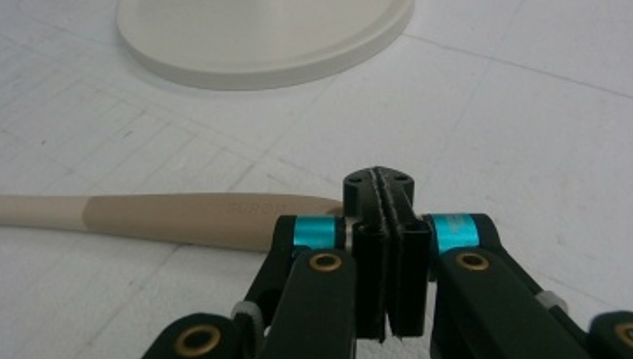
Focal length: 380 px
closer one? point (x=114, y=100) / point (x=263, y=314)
point (x=263, y=314)
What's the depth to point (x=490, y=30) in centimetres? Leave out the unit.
23.8
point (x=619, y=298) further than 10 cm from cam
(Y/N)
Y
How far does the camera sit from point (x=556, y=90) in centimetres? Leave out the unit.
19.8
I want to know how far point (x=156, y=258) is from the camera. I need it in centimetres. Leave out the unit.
15.6
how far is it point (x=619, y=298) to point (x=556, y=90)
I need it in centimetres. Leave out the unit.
11.6
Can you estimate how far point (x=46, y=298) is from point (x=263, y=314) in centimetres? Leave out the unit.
12.4
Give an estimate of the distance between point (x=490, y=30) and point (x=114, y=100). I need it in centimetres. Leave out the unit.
23.2
